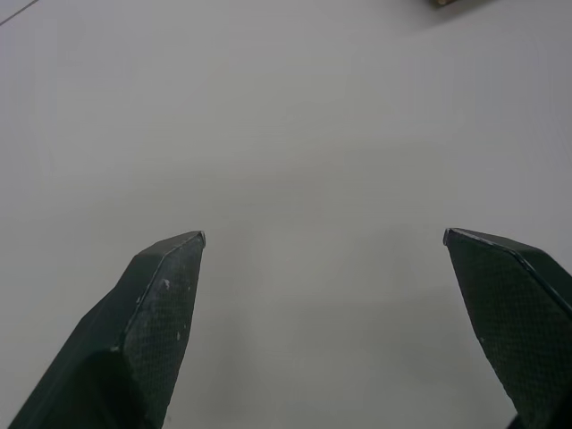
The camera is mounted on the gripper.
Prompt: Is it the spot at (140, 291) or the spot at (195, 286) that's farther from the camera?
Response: the spot at (195, 286)

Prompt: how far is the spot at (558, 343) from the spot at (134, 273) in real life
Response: 7.8 centimeters

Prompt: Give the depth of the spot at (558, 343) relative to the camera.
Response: 6.0 centimeters

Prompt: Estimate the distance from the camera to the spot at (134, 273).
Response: 6.7 centimeters

